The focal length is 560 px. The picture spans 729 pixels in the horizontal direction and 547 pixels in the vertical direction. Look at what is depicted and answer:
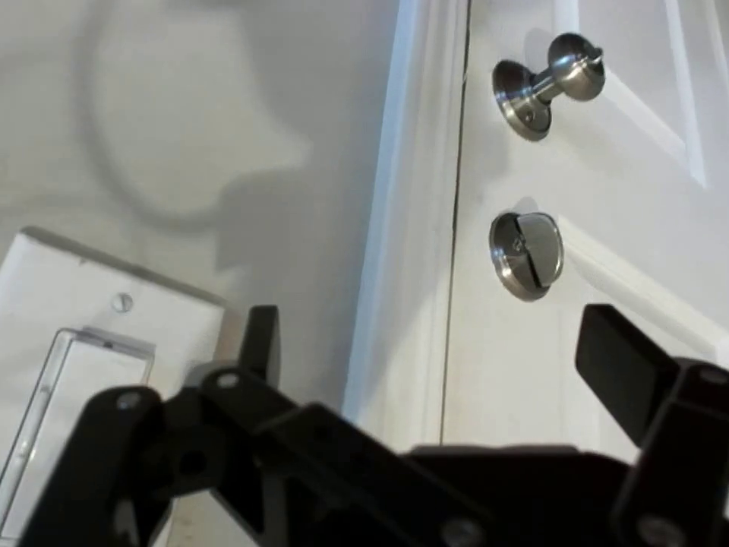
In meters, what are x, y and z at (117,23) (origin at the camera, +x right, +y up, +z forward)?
(-0.104, 0.105, 0.228)

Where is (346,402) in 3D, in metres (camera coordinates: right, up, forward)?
(-0.008, -0.058, 0.251)

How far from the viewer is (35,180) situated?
193mm

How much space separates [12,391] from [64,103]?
4.27 inches

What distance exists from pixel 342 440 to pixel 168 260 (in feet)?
0.491

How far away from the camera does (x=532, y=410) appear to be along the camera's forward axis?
1.156 ft

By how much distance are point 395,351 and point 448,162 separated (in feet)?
0.439

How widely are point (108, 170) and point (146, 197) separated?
1.7 centimetres

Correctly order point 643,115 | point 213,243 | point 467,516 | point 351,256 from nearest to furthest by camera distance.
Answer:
point 467,516
point 213,243
point 351,256
point 643,115

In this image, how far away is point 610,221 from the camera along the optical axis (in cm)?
49.5

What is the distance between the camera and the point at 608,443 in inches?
15.69

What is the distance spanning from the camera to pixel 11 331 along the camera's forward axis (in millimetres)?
173

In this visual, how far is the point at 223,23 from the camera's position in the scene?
10.42 inches

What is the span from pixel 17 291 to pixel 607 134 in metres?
0.515

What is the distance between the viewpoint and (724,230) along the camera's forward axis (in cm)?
68.0

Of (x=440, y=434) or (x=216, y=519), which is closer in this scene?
(x=216, y=519)

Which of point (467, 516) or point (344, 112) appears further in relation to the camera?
point (344, 112)

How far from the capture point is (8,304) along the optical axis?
6.86 inches

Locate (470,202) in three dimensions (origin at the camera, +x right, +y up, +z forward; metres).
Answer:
(0.068, 0.046, 0.365)

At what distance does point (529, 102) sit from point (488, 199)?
0.104 m

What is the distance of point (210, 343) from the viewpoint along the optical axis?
0.214m

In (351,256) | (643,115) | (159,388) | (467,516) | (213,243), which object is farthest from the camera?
(643,115)

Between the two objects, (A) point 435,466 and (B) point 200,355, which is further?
(B) point 200,355
